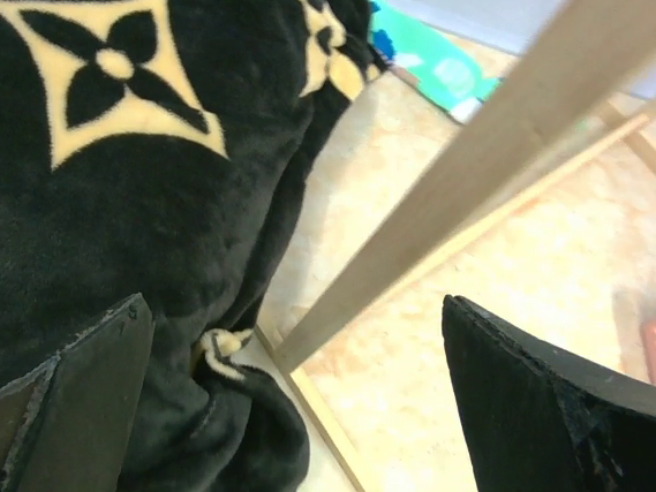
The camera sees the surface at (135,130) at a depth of 275 mm.
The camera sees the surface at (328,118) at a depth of 457 mm.
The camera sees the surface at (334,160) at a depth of 562 mm.
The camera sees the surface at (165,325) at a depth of 264 mm.
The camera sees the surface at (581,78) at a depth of 123 mm.
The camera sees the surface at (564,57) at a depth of 124 mm.
